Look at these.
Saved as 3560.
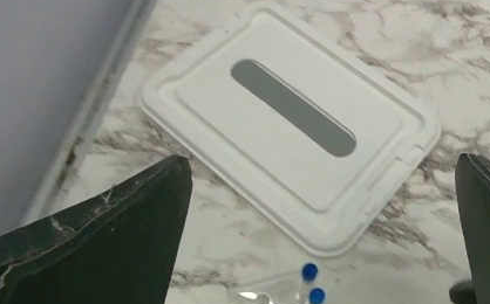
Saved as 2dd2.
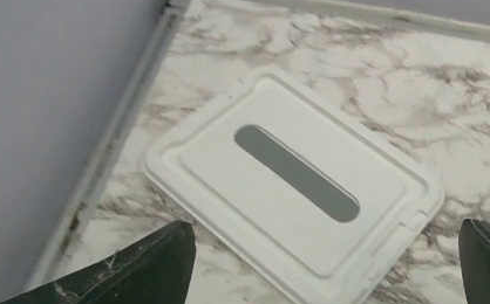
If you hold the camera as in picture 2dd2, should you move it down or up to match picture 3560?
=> Down
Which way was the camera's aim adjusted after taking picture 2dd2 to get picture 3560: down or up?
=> Down
